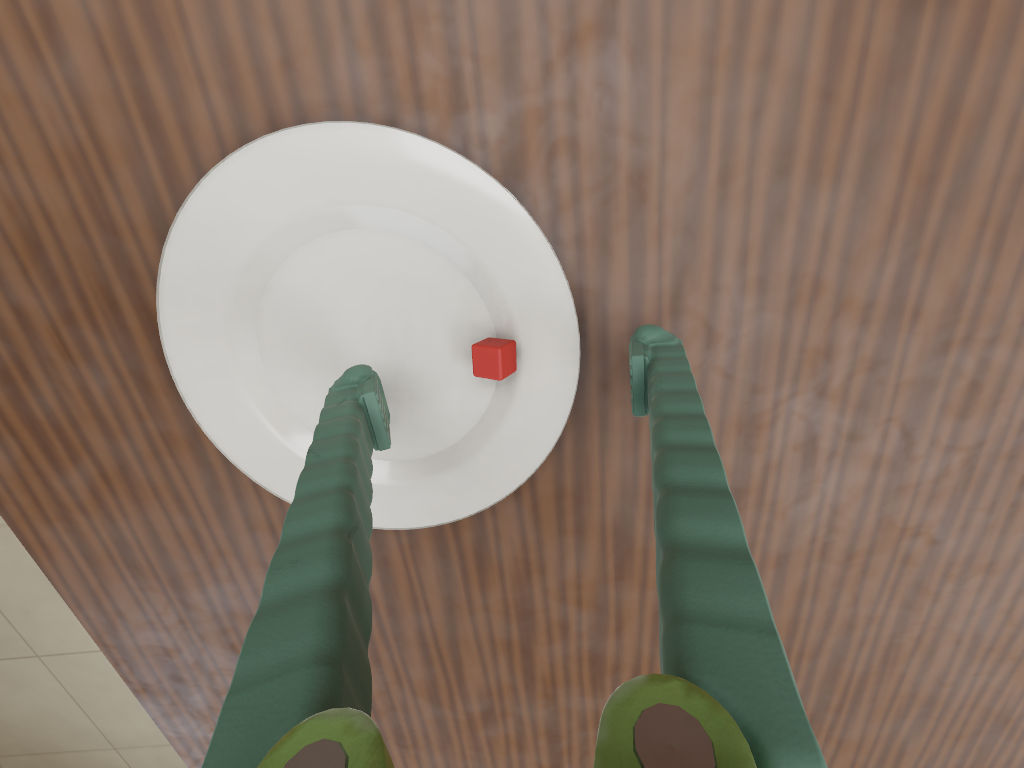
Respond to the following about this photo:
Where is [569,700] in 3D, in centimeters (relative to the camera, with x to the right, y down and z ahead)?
(5.7, 31.4, 39.3)

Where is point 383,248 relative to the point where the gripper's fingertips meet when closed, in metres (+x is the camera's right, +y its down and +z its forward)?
(-0.073, -0.077, 0.003)

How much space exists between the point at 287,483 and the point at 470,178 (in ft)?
0.79

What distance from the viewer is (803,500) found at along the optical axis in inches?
11.93

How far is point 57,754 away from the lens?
176.1cm

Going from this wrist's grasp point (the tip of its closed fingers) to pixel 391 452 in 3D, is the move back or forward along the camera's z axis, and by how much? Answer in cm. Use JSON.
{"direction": "forward", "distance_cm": 5.4}

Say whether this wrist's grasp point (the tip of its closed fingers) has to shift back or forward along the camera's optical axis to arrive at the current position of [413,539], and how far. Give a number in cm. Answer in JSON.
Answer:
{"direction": "forward", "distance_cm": 8.9}

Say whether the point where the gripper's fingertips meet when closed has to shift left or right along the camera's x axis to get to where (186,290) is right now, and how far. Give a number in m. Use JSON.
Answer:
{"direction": "left", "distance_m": 0.190}

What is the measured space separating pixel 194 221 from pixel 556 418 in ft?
0.78

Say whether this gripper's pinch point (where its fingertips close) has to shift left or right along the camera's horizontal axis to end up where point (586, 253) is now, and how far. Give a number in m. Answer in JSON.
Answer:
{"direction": "right", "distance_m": 0.049}

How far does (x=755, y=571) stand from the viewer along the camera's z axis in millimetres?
73

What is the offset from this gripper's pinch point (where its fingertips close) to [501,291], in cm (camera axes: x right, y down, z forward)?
(-0.3, -5.1, 0.2)

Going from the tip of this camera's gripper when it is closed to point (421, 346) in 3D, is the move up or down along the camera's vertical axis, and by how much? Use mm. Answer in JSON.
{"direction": "up", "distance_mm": 20}

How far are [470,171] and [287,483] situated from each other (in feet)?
0.79

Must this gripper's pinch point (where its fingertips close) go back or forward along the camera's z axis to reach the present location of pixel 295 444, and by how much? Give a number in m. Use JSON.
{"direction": "forward", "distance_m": 0.044}

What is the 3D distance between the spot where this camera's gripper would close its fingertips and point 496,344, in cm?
2.0

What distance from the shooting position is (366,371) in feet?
0.71

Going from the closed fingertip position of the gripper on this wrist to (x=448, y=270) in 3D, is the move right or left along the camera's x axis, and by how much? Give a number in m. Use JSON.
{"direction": "left", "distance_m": 0.035}

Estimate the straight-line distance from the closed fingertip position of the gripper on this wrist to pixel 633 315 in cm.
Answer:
9.3

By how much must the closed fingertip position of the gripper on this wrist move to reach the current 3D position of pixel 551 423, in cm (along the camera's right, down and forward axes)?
(3.0, 3.0, 3.0)
